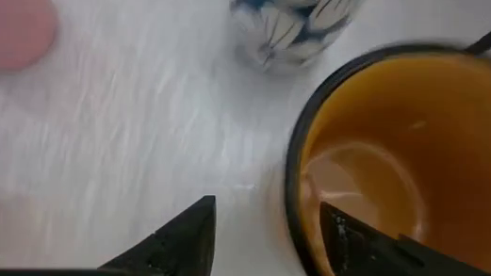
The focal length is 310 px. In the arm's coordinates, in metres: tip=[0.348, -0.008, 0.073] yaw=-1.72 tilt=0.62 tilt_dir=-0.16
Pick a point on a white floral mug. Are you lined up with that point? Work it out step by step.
White floral mug: at (292, 16)
Spot straight below the gripper: (250, 218)
Offset right in the image ≈ 0.017 m
Offset up in the image ≈ 0.091 m
Image right, in the arm's axes = (cos(yaw), sin(yaw)) = (cos(-1.72), sin(-1.72)) = (-0.149, -0.989)
Image up, in the arm's axes = (-sin(yaw), cos(yaw)) = (0.989, -0.149)
Move = offset right · image right + offset up · image up = 0.017 · (-0.149, -0.989) + 0.091 · (0.989, -0.149) = (0.087, -0.030) m
Target = tip + move = (0.348, -0.008) + (0.087, -0.030) = (0.435, -0.038) m
Length of the move = √(0.087² + (-0.030)²) = 0.092 m
Lined up (within 0.02 m)? 0.092 ≥ 0.02, so no
